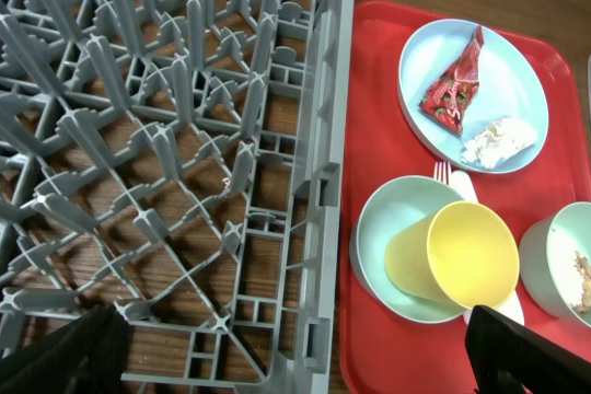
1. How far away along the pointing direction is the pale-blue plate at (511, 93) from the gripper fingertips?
35.5 cm
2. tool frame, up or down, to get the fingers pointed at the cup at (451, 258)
Down
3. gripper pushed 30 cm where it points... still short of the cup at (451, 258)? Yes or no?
No
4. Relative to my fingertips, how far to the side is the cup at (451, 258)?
Right: 12.7 cm
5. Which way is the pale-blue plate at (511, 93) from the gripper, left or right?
Right
